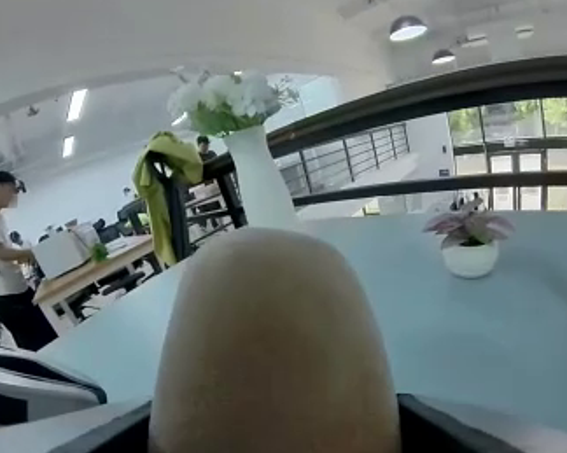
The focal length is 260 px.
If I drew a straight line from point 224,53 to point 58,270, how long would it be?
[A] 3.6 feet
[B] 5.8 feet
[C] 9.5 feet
C
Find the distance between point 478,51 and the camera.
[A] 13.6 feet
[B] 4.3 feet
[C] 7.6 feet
A
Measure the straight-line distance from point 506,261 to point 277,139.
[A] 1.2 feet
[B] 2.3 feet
B
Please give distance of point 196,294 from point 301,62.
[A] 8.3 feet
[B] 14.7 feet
B
